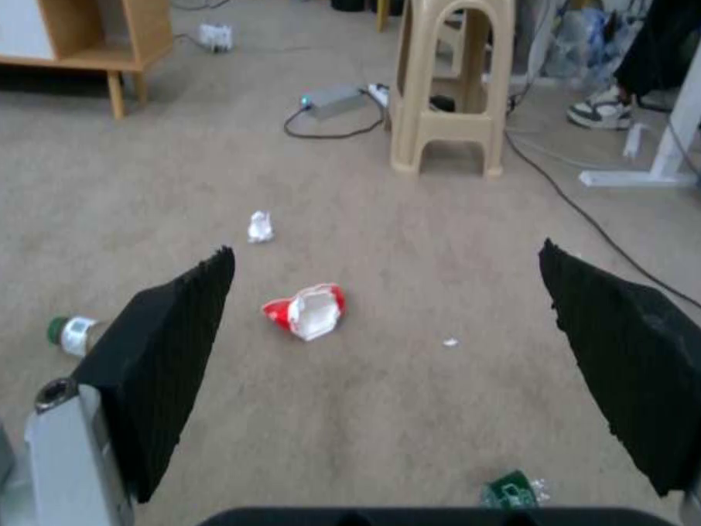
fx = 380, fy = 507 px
Prompt: Let me check the distance from the spot at 352,191 to the spot at 249,270. Give it in inches. Return JSON.
Response: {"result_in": 15.5}

Prompt: Please tell me the depth of the spot at 178,227 as seen from the camera. Give it in inches. Return JSON.
Response: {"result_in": 38.4}

Prompt: From the camera's point of view, is the spot at 352,191 or the spot at 312,419 farther away? Return JSON.
Response: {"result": "spot at 352,191"}

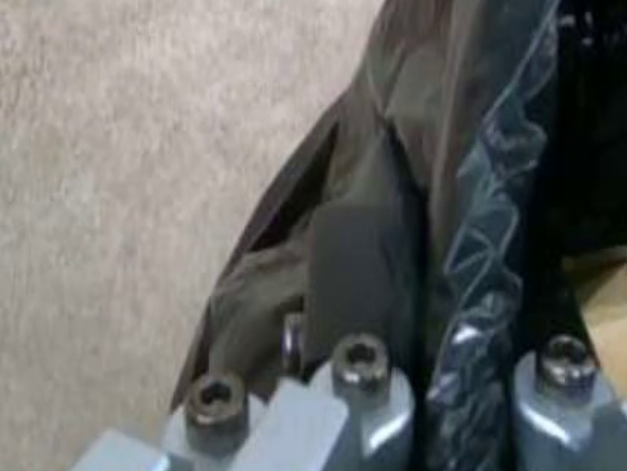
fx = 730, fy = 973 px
Prompt: Let me check the distance from the spot at 34,216 to the spot at 55,433. Give it in inches. Return JSON.
Response: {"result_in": 3.4}

Prompt: Please tell me the depth of the spot at 36,37 as seen from the camera. Give it in inches. Return JSON.
Response: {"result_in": 16.1}

Prompt: From the camera's point of view, is the spot at 377,415 or the spot at 34,216 farther away? Return JSON.
Response: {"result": "spot at 34,216"}

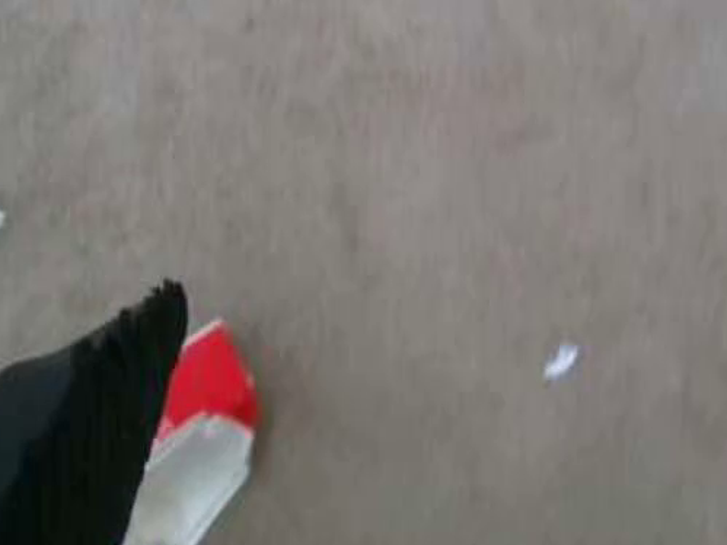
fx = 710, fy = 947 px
Prompt: Let me check the distance from the spot at 643,542 to the spot at 334,383. Give it in inches. Return JSON.
Response: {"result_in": 9.2}

Prompt: Please tell me the depth of the spot at 522,153 as seen from the camera. Give it in inches. Return JSON.
Response: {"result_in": 23.3}

Prompt: From the camera's point of view, is the spot at 643,542 or the spot at 608,107 farther away? Return JSON.
Response: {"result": "spot at 608,107"}

